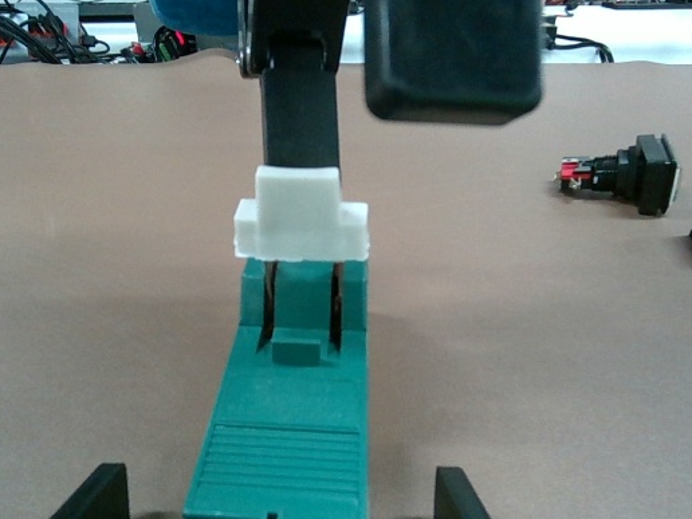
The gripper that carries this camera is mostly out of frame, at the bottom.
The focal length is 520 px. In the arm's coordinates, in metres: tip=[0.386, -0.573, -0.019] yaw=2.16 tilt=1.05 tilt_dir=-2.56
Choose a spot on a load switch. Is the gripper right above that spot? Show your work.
Load switch: pixel (283, 429)
Spot straight below the gripper: (281, 497)
Gap right in the image: about 0.003 m
Gap up in the image: about -0.007 m, ignoring height (the point only appears above the landing spot because of the viewpoint)
Image right, in the arm's axes = (cos(yaw), sin(yaw)) = (cos(2.16), sin(2.16)) = (-0.556, 0.831)
Image up, in the arm's axes = (-sin(yaw), cos(yaw)) = (-0.831, -0.556)
Move = gap right * image right + gap up * image up = 0.003 * (-0.556, 0.831) + (-0.007) * (-0.831, -0.556) = (0.004, 0.006) m
Target = tip + move = (0.386, -0.573) + (0.004, 0.006) = (0.390, -0.567) m
Length of the move = sqrt(0.004^2 + 0.006^2) = 0.007 m
Lined up (within 0.02 m)? 0.007 < 0.02, so yes
